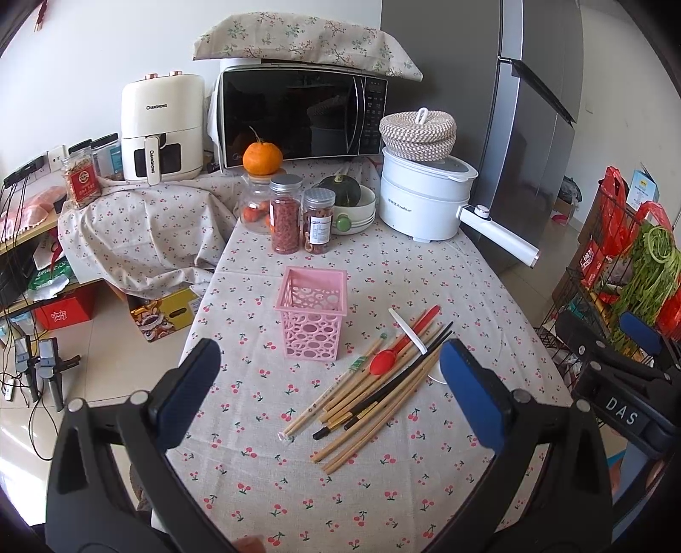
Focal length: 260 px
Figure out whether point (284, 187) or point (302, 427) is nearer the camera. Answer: point (302, 427)
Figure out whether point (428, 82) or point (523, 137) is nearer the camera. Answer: point (523, 137)
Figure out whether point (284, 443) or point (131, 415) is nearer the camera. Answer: point (131, 415)
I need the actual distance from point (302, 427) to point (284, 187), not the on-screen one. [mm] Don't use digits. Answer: three hundred sixty-three millimetres
